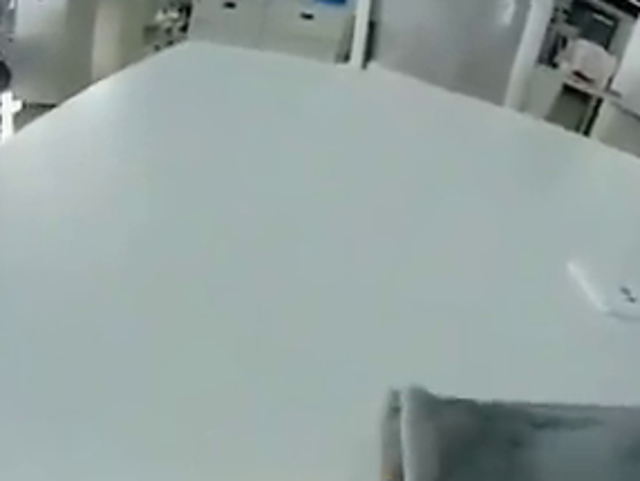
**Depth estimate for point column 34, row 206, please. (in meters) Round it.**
Maybe 0.25 m.

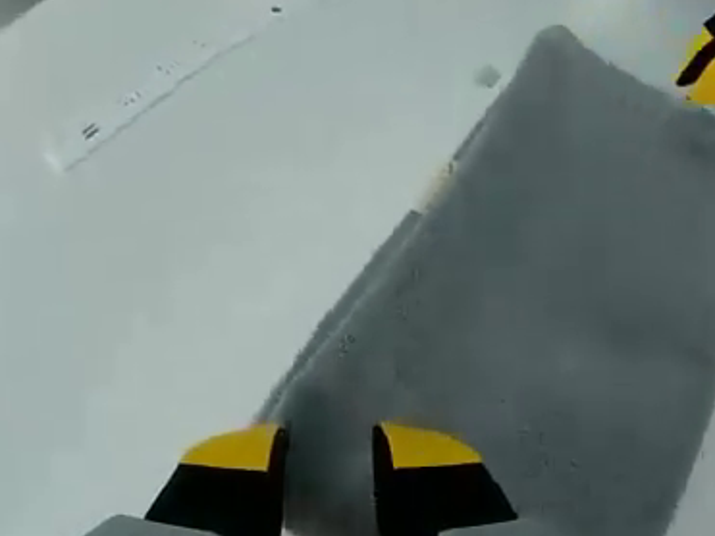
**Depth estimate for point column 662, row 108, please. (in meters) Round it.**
Maybe 0.23 m.

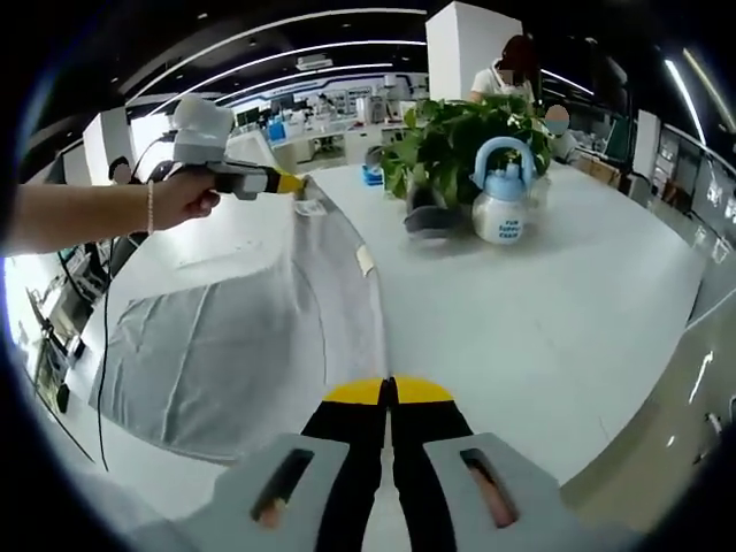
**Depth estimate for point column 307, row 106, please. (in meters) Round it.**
Maybe 5.12 m.

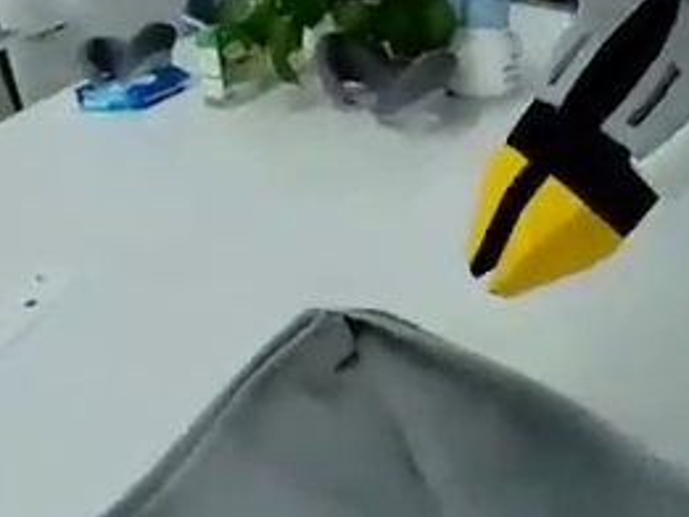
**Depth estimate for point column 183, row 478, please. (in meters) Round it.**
Maybe 0.22 m.

